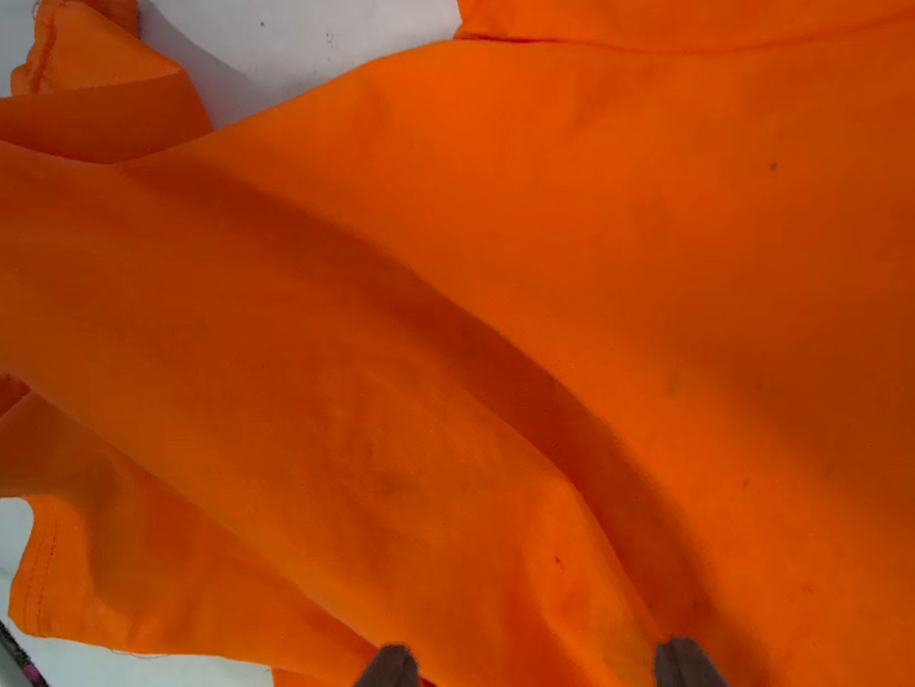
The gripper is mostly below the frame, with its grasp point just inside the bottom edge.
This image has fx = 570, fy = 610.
**Find: distance between gripper tips and the cloth at (634, 328).
A) 7.6 cm B) 11.4 cm**
B) 11.4 cm

